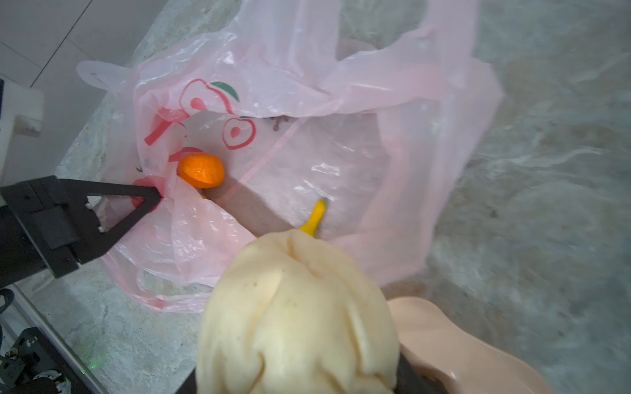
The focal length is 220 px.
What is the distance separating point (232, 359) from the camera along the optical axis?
0.204 feet

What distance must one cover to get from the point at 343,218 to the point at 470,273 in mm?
151

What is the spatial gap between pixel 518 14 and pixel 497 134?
158 mm

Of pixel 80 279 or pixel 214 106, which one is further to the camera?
pixel 80 279

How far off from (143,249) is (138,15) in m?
0.44

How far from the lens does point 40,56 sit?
1.175ft

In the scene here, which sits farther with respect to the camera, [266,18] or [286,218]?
[286,218]

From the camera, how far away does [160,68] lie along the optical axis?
0.616 ft

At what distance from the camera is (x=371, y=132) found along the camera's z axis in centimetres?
29.1

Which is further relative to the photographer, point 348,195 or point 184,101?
point 348,195

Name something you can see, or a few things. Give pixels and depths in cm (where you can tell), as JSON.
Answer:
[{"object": "cream knobbly fruit", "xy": [296, 320]}, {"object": "yellow banana", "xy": [315, 217], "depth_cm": 27.6}, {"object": "orange fruit", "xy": [202, 170], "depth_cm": 27.7}]

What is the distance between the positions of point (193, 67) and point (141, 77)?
0.178 ft

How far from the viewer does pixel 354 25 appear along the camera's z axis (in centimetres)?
32.8

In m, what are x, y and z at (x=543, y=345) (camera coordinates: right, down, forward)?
(0.243, 0.127, 0.224)

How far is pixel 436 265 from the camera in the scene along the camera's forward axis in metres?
0.25

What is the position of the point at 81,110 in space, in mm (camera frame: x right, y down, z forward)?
(-428, -182, 424)

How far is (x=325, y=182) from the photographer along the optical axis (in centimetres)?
29.2

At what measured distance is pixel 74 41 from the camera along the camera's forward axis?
1.252 ft
